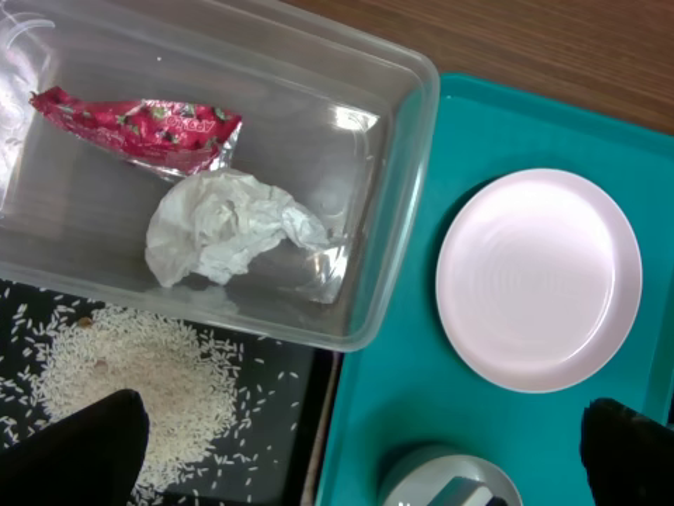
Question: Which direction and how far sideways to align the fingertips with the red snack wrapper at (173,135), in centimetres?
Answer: 13.9 cm to the left to line up with the red snack wrapper at (173,135).

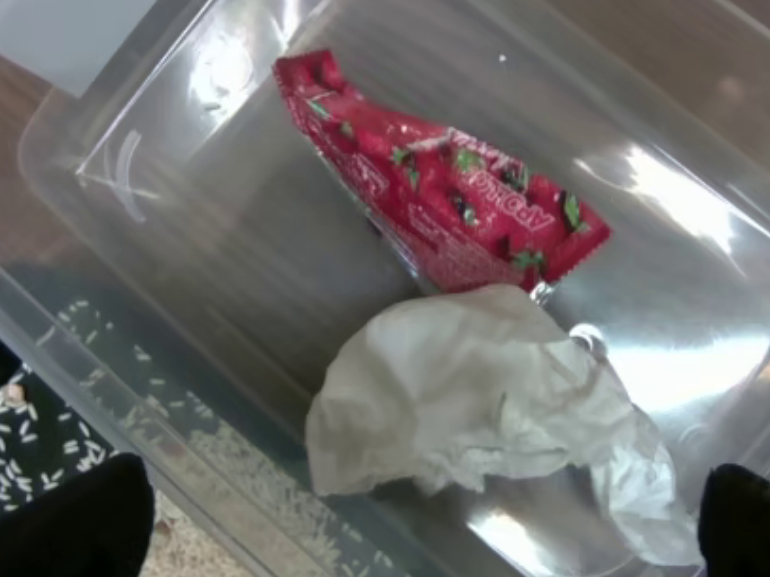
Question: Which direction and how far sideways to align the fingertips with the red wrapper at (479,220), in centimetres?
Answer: 1.8 cm to the right to line up with the red wrapper at (479,220).

